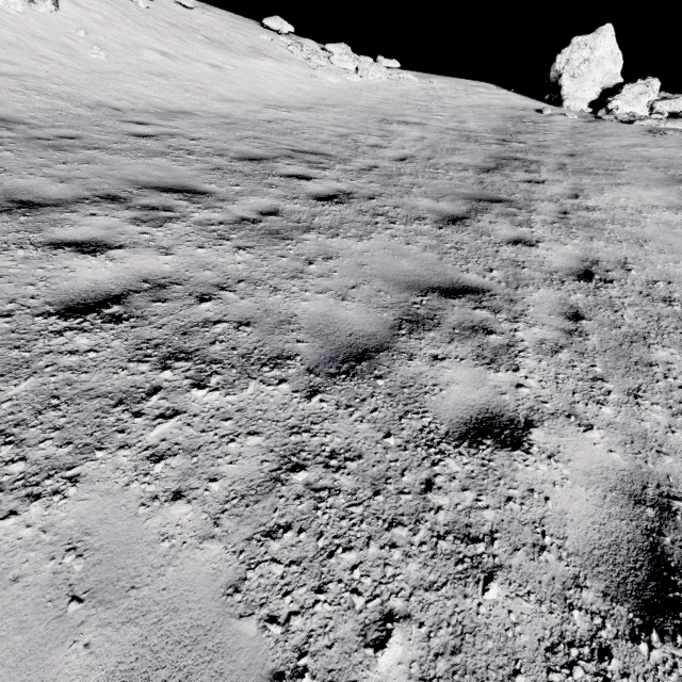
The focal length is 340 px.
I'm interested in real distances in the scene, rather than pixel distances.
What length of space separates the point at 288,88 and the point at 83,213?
12.6m

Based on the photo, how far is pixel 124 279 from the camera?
10.3 feet

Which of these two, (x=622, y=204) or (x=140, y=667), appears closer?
(x=140, y=667)

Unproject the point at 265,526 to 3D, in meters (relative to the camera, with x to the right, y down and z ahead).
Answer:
(-0.38, 0.93, 1.71)

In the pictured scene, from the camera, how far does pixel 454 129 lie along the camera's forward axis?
12305 mm

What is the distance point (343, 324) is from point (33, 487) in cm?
227

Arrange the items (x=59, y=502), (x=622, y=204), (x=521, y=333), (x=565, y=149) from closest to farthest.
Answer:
(x=59, y=502)
(x=521, y=333)
(x=622, y=204)
(x=565, y=149)

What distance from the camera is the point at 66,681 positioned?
1223 millimetres

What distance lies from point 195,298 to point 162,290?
12.9 inches

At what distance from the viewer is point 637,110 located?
1459cm

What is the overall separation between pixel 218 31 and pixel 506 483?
20732mm

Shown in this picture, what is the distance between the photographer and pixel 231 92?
448 inches

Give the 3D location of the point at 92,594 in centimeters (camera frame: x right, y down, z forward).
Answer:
(-103, 105, 142)

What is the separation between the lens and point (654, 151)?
11.0 meters

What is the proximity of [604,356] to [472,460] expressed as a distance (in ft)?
7.05

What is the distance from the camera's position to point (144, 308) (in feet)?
9.46

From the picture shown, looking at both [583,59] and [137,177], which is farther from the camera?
[583,59]

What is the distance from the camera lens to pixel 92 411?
6.75 feet

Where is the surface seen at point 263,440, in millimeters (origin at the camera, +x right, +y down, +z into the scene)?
(-470, 606, 2074)

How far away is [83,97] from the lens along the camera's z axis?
7.91 m

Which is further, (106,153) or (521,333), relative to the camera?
(106,153)

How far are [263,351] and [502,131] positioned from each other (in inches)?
556

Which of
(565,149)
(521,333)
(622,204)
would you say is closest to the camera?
(521,333)
